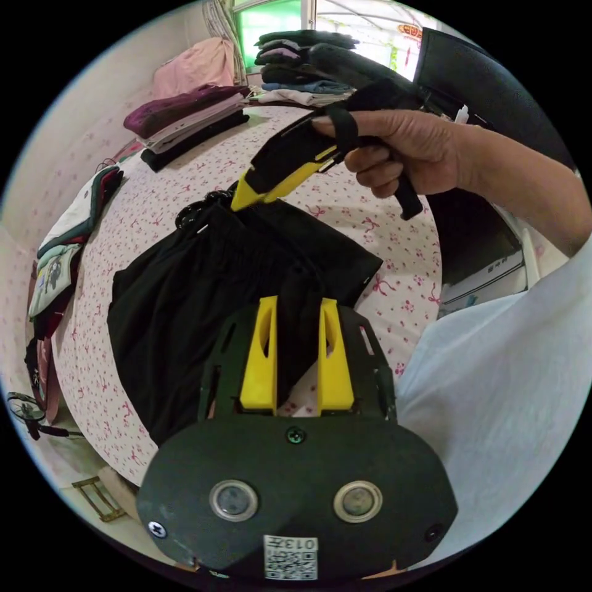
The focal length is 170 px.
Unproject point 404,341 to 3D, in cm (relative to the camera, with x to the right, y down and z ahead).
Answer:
(15.2, 5.8, 21.4)

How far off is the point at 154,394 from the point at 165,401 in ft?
0.075

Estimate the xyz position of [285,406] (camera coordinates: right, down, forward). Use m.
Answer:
(-0.015, 0.133, 0.195)

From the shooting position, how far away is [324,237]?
24.3 centimetres

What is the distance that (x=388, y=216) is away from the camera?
27.8 cm

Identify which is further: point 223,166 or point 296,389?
point 223,166

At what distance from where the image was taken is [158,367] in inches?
7.37

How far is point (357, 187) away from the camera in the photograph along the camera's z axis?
11.89 inches

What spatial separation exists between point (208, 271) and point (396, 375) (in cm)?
30.4

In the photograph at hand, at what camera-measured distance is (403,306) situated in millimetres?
229

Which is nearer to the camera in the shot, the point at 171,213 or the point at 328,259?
the point at 328,259

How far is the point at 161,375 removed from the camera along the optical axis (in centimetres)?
18.6

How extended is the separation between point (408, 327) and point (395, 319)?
25mm

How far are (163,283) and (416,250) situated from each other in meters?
0.423

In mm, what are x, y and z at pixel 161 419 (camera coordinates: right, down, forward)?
(-200, 175, 170)

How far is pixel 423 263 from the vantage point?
24.9 centimetres

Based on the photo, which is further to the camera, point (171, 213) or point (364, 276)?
point (171, 213)

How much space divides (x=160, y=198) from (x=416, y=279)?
603mm

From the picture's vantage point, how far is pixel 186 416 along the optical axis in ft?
0.576

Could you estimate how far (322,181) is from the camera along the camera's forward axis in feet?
1.006

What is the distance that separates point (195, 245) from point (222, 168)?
0.265m
